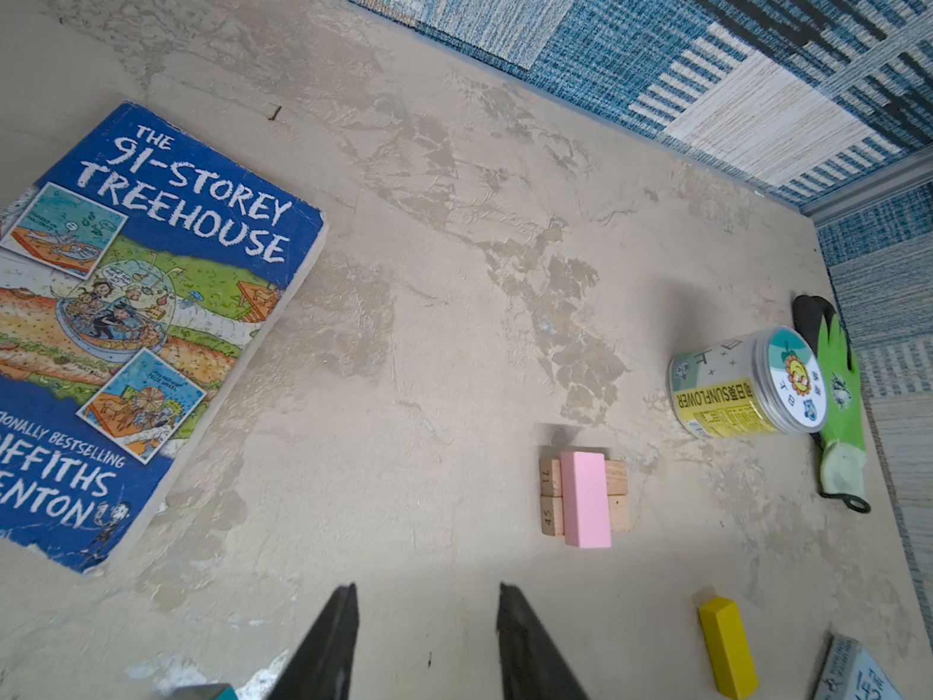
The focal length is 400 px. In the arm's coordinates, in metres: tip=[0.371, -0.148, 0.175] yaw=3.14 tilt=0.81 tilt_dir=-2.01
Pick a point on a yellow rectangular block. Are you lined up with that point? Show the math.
Yellow rectangular block: at (733, 666)
Going straight down, the gripper lands at: (316, 502)
Offset right in the picture ≈ 0.329 m
Offset up in the picture ≈ -0.130 m
Picture right, in the arm's axes = (cos(yaw), sin(yaw)) = (cos(3.14), sin(3.14)) = (-1.000, 0.002)
Picture up, in the arm's axes = (-sin(yaw), cos(yaw)) = (-0.002, -1.000)
Move = offset right × picture right + offset up × picture up = 0.329 × (-1.000, 0.002) + (-0.130) × (-0.002, -1.000) = (-0.329, 0.131) m
Target = tip + move = (0.371, -0.148) + (-0.329, 0.131) = (0.042, -0.017) m
Length of the move = √((-0.329)² + 0.131²) = 0.354 m
Lined up (within 0.02 m)? 0.354 ≥ 0.02, so no
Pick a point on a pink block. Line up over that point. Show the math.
Pink block: at (583, 466)
Going straight down, the gripper lands at: (316, 502)
Offset right in the picture ≈ 0.183 m
Offset up in the picture ≈ 0.016 m
Picture right, in the arm's axes = (cos(yaw), sin(yaw)) = (cos(3.14), sin(3.14)) = (-1.000, 0.002)
Picture up, in the arm's axes = (-sin(yaw), cos(yaw)) = (-0.002, -1.000)
Move = offset right × picture right + offset up × picture up = 0.183 × (-1.000, 0.002) + 0.016 × (-0.002, -1.000) = (-0.183, -0.016) m
Target = tip + move = (0.371, -0.148) + (-0.183, -0.016) = (0.188, -0.164) m
Length of the move = √((-0.183)² + (-0.016)²) = 0.184 m
Lined up before moving (within 0.02 m)? 0.184 ≥ 0.02, so no
